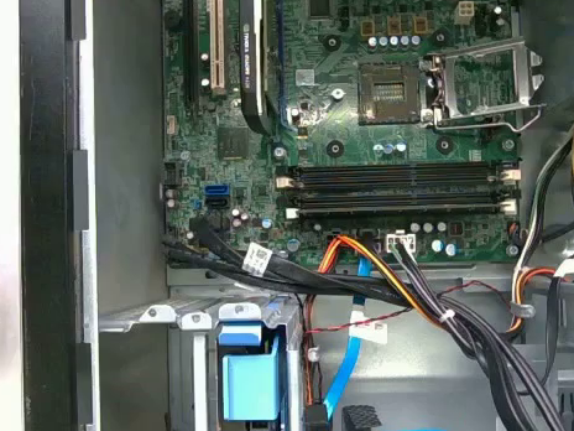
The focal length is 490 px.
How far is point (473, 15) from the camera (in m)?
0.32
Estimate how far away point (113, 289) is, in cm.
24.9
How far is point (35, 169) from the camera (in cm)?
18.7
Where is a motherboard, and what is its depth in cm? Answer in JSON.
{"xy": [345, 98], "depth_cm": 34.0}
